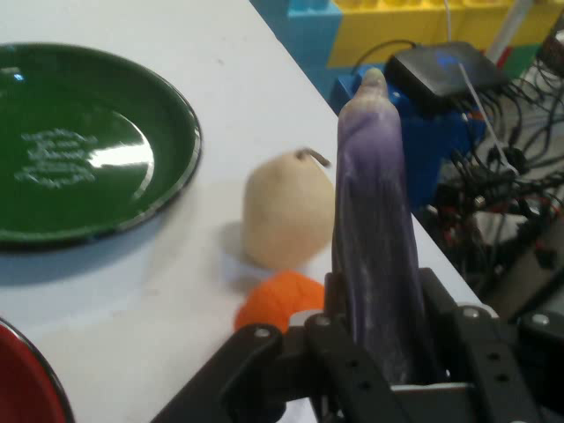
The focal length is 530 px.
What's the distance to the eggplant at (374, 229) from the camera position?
Around 0.170 m

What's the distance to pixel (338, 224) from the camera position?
Around 0.176 m

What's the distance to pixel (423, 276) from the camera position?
Around 0.171 m

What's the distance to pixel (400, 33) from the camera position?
Around 1.420 m

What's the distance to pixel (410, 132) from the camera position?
Around 1.053 m

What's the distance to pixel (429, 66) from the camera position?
Around 1.030 m

